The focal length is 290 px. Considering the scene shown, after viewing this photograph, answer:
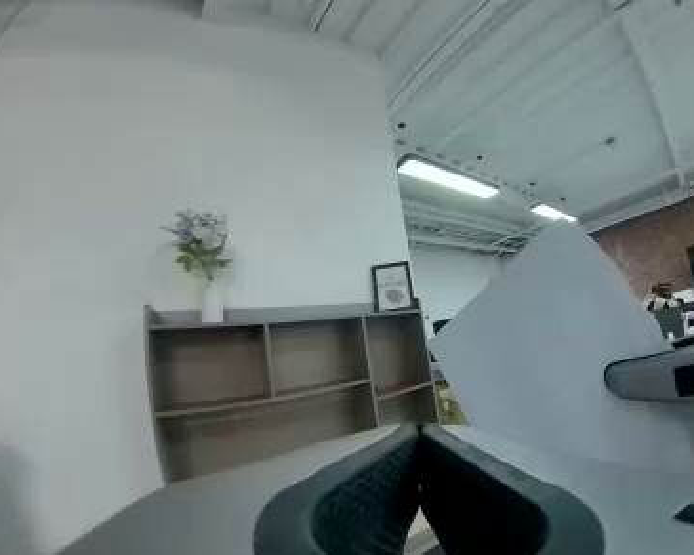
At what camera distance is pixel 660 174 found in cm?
279.8

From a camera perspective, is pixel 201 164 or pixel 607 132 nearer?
pixel 201 164

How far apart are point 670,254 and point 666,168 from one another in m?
1.82

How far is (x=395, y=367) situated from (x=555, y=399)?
102.5 cm

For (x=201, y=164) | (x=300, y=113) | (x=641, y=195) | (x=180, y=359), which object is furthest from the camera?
(x=641, y=195)

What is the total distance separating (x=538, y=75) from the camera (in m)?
1.77

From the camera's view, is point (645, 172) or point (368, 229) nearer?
point (368, 229)

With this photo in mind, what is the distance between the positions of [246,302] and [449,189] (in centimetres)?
353.1

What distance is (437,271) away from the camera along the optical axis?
530.9cm

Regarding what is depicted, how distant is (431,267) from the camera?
5277 millimetres

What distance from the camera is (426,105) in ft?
7.42

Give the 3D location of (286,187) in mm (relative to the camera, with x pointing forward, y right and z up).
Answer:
(1147, -245, 354)

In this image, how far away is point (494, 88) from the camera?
1988mm

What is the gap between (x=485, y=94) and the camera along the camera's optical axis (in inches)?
81.52

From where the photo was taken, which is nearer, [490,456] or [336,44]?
[490,456]

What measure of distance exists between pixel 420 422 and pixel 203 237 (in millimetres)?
1038

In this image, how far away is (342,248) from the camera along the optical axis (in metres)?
1.19

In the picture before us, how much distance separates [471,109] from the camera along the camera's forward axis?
227.5 cm

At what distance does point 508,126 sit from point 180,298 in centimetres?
312.0

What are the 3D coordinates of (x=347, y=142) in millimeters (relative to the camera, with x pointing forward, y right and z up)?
(1356, -14, 661)

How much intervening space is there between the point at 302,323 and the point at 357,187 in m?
0.67

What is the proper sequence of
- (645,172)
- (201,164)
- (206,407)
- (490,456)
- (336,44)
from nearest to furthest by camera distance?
(490,456) → (206,407) → (201,164) → (336,44) → (645,172)

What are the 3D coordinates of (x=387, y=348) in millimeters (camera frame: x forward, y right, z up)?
(1158, 162, -292)
